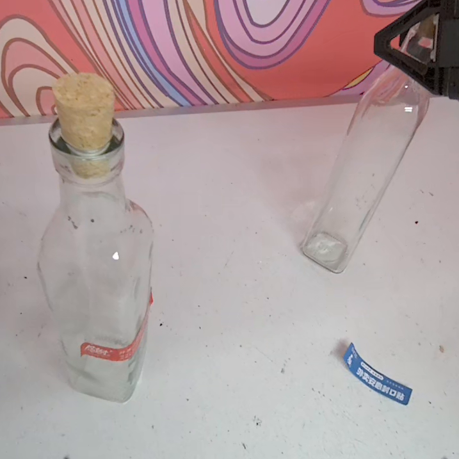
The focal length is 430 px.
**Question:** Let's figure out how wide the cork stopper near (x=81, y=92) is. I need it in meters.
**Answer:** 0.021m

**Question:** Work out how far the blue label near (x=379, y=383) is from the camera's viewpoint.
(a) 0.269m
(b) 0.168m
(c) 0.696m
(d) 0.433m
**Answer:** (d)

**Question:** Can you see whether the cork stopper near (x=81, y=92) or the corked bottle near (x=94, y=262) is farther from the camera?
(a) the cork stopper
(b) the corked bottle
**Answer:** (b)

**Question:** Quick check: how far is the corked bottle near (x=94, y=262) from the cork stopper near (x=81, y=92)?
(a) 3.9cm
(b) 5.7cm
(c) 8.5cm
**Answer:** (c)

